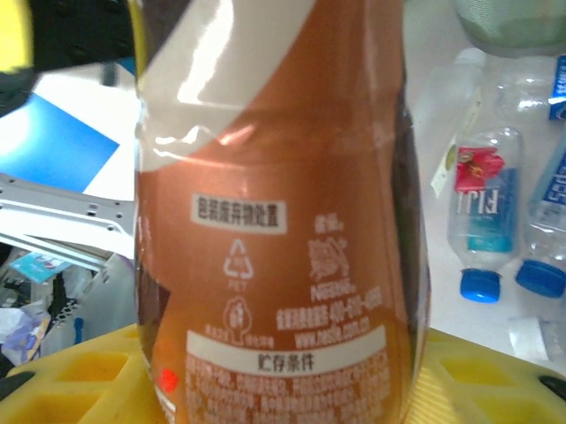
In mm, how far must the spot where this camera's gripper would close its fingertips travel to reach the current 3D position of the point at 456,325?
289

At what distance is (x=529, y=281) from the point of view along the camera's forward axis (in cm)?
27.2

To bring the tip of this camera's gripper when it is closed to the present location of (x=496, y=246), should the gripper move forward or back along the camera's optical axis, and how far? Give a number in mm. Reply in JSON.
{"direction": "forward", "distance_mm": 199}

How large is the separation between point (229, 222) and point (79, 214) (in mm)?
399

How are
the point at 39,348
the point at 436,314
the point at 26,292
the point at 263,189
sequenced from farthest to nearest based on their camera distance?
the point at 26,292, the point at 39,348, the point at 436,314, the point at 263,189

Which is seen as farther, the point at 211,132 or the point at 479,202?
the point at 479,202

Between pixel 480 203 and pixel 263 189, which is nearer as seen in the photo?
pixel 263 189

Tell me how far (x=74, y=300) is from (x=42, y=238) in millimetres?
169

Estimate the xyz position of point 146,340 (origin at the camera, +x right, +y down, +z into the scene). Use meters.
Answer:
(-0.024, 0.023, 0.062)

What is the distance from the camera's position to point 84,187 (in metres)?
0.689

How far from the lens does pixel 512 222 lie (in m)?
0.293

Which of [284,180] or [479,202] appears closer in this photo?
[284,180]

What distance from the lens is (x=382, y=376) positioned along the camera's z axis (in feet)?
0.190

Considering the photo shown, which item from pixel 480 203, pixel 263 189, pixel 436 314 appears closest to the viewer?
pixel 263 189

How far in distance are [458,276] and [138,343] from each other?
336 mm

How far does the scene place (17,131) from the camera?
1.912 ft

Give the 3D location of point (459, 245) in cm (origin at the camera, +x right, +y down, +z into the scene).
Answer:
(16.0, 3.0, 31.0)

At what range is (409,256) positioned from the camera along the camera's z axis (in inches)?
2.40

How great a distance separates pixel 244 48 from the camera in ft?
0.152

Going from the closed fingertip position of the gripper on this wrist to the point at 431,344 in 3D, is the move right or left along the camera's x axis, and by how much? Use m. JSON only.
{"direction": "right", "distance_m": 0.032}

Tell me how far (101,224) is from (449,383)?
0.406m

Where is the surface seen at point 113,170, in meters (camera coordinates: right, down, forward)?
(-0.337, -0.083, 0.696)

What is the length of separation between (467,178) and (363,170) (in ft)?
1.030

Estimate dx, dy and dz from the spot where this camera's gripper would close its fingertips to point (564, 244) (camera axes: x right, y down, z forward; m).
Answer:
(0.216, -0.009, 0.170)

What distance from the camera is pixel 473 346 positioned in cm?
7.5

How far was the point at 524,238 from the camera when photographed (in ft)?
0.962
